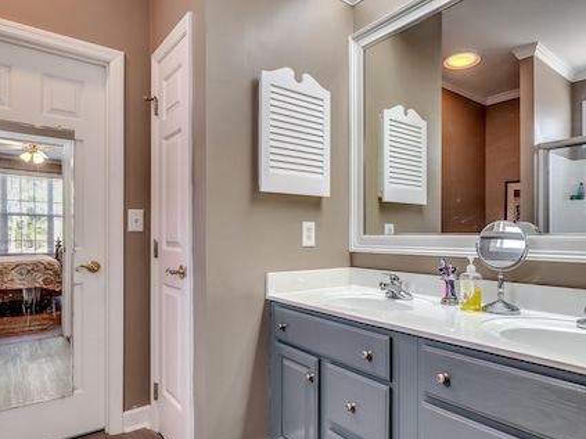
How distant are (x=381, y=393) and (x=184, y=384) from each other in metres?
1.05

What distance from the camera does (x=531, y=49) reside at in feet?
4.74

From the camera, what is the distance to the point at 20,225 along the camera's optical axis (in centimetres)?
213

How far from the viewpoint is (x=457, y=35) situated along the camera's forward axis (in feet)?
5.65

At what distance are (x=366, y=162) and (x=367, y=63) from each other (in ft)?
1.89

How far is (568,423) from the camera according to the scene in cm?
78

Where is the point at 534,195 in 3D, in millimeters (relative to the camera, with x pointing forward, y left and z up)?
(1413, -959, 94)

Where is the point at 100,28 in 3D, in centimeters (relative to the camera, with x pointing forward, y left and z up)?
(229, 103, 104)

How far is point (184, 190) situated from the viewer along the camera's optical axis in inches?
75.2

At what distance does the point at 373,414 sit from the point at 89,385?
170 cm

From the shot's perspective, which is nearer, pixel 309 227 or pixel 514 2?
pixel 514 2

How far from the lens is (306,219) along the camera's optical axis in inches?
80.0

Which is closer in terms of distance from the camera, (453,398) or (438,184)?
(453,398)

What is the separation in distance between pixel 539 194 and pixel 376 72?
116 centimetres

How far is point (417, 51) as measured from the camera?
6.33 ft

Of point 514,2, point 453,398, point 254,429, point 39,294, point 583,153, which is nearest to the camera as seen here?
point 453,398

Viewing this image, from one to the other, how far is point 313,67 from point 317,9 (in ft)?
1.10

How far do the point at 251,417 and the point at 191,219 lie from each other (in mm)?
968

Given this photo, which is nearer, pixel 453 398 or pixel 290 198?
pixel 453 398

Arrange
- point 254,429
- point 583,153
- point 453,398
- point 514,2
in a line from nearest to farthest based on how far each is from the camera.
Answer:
point 453,398, point 583,153, point 514,2, point 254,429

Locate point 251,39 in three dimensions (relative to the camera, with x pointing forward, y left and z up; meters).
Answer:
(1.87, 0.18, 0.85)

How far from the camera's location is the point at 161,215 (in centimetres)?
223

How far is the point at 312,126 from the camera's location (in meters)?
2.00
